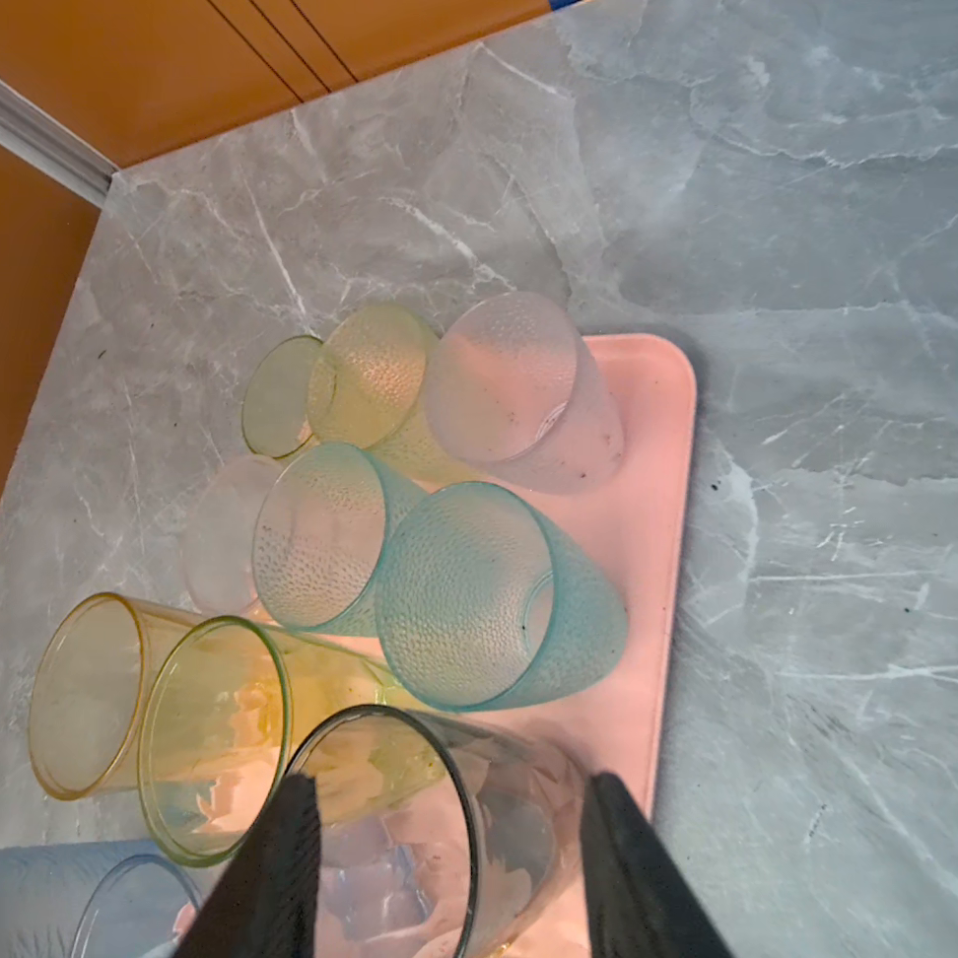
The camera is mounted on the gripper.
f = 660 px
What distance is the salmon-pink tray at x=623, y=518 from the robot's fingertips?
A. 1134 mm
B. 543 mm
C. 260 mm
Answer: C. 260 mm
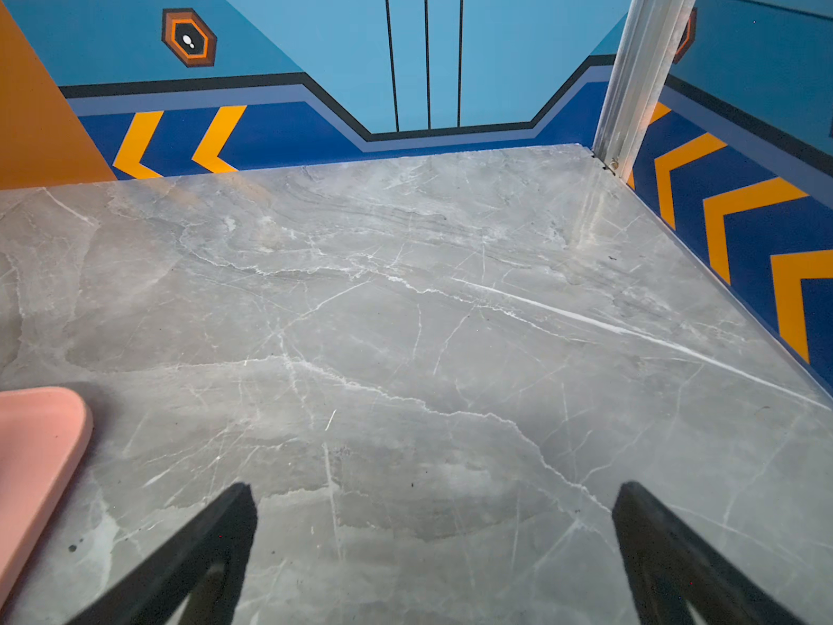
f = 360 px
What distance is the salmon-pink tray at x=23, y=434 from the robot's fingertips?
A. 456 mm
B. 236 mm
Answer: B. 236 mm
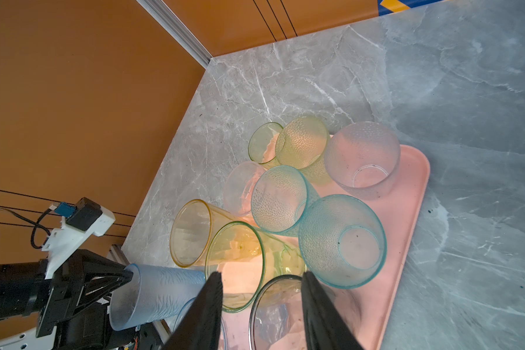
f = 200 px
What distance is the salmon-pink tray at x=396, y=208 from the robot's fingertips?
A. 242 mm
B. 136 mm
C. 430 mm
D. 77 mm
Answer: A. 242 mm
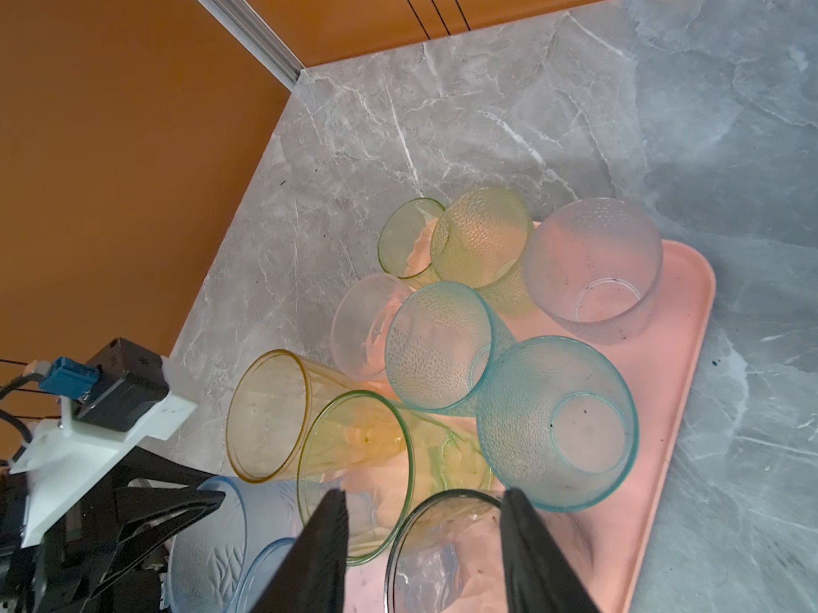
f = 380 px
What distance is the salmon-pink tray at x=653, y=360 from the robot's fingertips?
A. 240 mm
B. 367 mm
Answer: A. 240 mm
